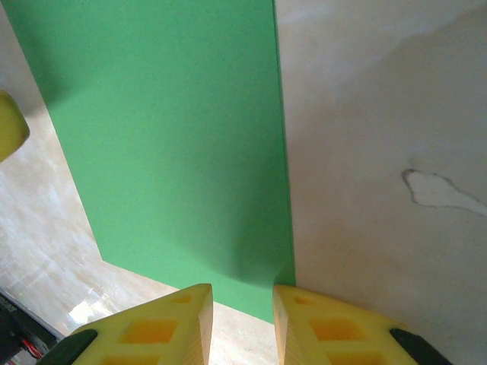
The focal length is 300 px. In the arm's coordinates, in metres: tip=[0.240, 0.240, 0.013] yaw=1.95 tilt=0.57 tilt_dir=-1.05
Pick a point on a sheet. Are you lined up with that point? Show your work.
Sheet: at (168, 137)
Where the gripper would land: (253, 288)
Error right in the picture ≈ -0.029 m
Error up in the picture ≈ 0.047 m
Picture right, in the arm's axes = (cos(yaw), sin(yaw)) = (cos(1.95), sin(1.95)) = (-0.370, 0.929)
Picture up, in the arm's axes = (-sin(yaw), cos(yaw)) = (-0.929, -0.370)
Move = error right * picture right + error up * picture up = -0.029 * (-0.370, 0.929) + 0.047 * (-0.929, -0.370) = (-0.033, -0.044) m
Goal = tip + move = (0.240, 0.240) + (-0.033, -0.044) = (0.207, 0.196) m
Distance to move = sqrt((-0.033)^2 + (-0.044)^2) = 0.055 m
Lined up (within 0.02 m)? 0.055 >= 0.02, so no
